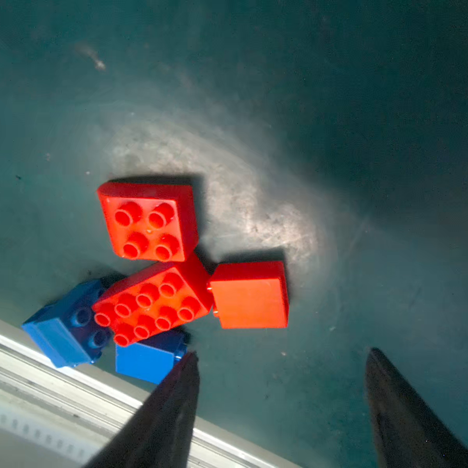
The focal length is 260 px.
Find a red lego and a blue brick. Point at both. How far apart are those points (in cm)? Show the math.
Red lego: pixel (151, 218), depth ≈ 12.0 cm
Blue brick: pixel (146, 359), depth ≈ 17.0 cm
Gap across the image ≈ 8.8 cm
Depth gap = 17.0 - 12.0 = 5.0 cm
Distance = √(gap across the image² + depth gap²) = √(8.8² + 5.0²) = 10.1 cm
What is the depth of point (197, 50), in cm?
11.2
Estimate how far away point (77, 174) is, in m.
0.14
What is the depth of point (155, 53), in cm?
11.4
